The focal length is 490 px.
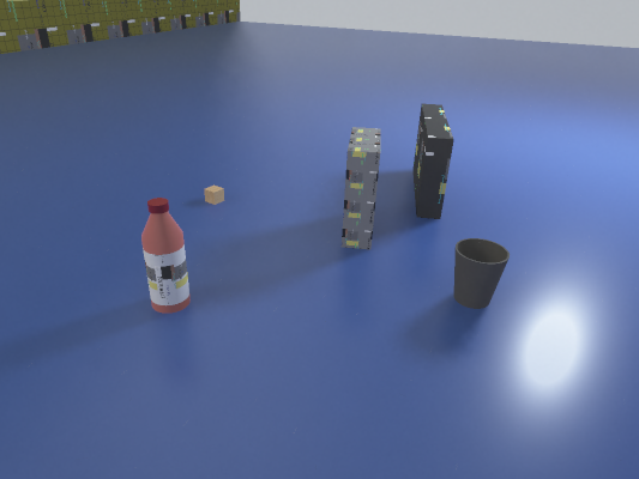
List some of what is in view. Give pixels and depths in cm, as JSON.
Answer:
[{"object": "box", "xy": [432, 161], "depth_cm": 107.2}, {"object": "cup", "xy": [477, 274], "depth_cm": 78.9}, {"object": "bottle", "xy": [164, 259], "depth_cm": 74.2}]

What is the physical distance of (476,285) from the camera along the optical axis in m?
0.801

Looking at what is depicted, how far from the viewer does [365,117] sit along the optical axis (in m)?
1.921

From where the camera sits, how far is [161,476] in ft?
1.747

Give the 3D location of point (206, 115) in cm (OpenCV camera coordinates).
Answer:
(-42.8, -47.1, 187.8)

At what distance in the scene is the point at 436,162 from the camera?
3.516 ft

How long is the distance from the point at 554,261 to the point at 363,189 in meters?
0.405

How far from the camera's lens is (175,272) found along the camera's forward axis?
29.94 inches

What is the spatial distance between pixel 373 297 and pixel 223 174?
26.20 inches

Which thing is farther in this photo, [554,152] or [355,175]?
[554,152]

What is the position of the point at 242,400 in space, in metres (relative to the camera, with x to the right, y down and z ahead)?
(-0.099, 0.207, 0.632)

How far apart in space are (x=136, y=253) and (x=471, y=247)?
62.3cm

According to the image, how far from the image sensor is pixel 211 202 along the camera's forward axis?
1165mm

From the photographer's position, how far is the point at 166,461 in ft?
1.800

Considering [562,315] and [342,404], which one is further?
[562,315]

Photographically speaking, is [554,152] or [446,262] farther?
[554,152]

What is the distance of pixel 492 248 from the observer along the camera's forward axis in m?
0.840

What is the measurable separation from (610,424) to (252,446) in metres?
0.445
